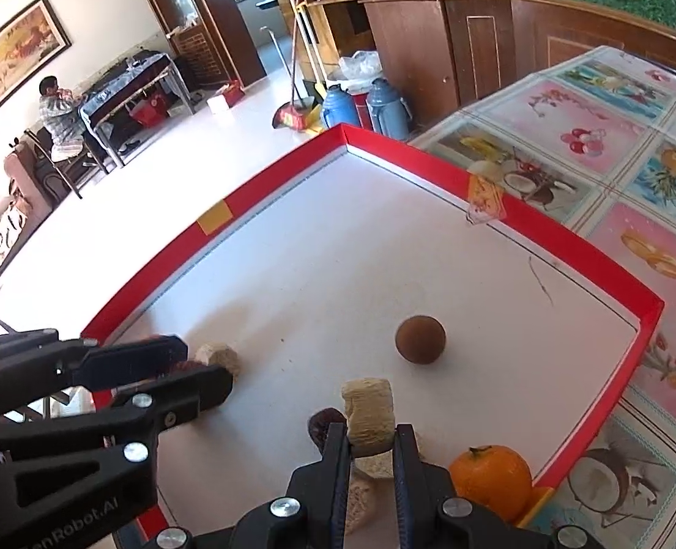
(1) Between the beige chunk at (367, 412) and the spot at (466, 274), how far is it?
[a] 3.4 inches [b] 4.7 inches
Solution: [b]
(2) In this image, which is closer: the spot at (113, 125) or the spot at (653, 425)?
[a] the spot at (653, 425) [b] the spot at (113, 125)
Solution: [a]
(3) Distance of the beige chunk at (367, 412) from the lens?
[a] 6.1 inches [b] 4.2 inches
Solution: [b]
(4) Let me know the depth of the spot at (565, 409).
[a] 5.6 inches [b] 3.1 inches
Solution: [a]
(5) Tell me the distance from the viewpoint to the spot at (276, 441).
[a] 3.9 inches [b] 2.3 inches [c] 11.3 inches [d] 6.6 inches
Solution: [d]
